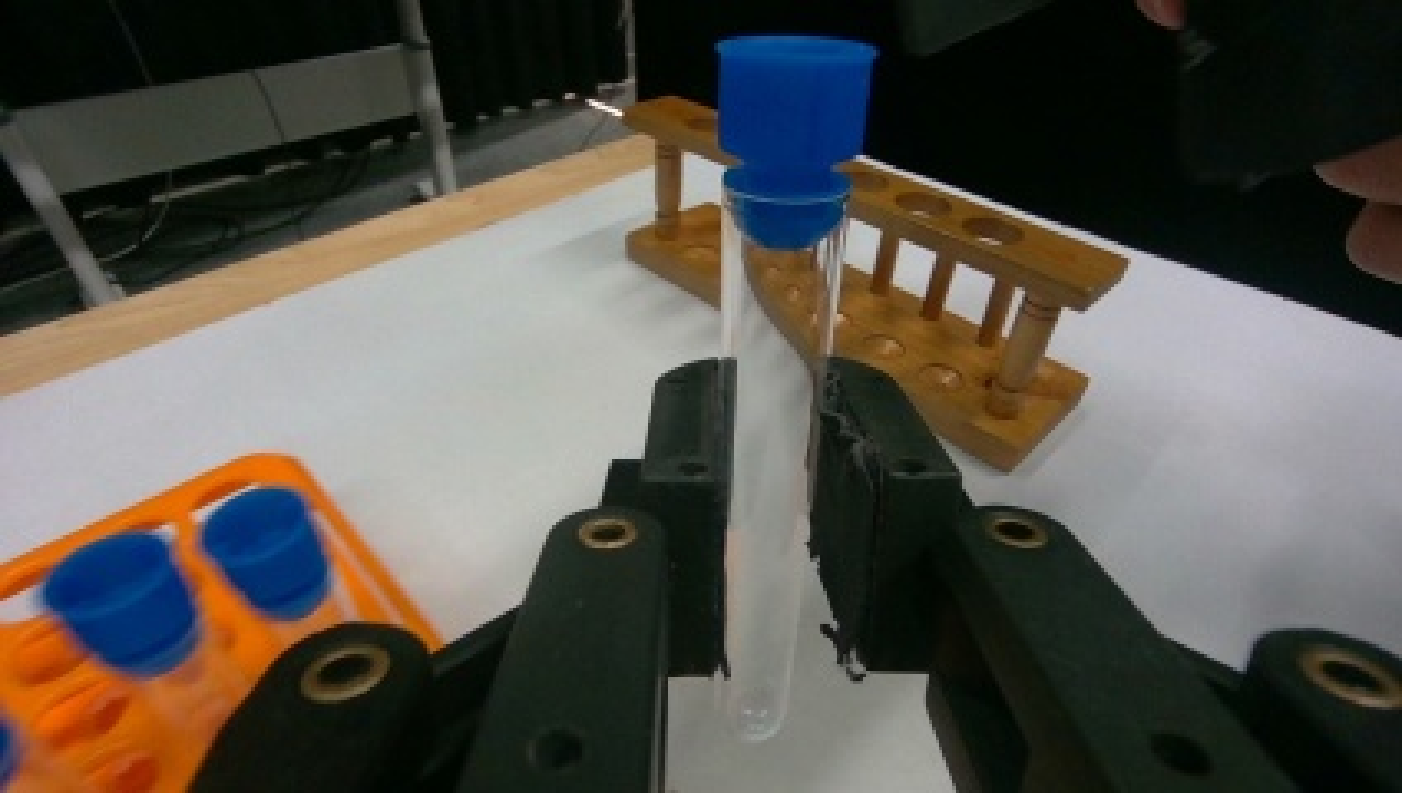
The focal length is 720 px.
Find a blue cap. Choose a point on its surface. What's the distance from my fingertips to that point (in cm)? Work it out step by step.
Where the fingertips would meet: at (762, 445), depth ≈ 11.4 cm
Blue cap: at (259, 540), depth ≈ 11.2 cm
Ahead = object depth − fingertip depth = 11.2 − 11.4 = -0.2 cm
Right of the fingertips ≈ -7.9 cm
Down from the fingertips ≈ 1.5 cm
Straight-line distance = √(ahead² + right² + down²) = √((-0.2)² + (-7.9)² + 1.5²) = 8.0 cm
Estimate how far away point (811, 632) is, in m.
0.231
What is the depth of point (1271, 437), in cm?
31.1
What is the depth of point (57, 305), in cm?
147.4
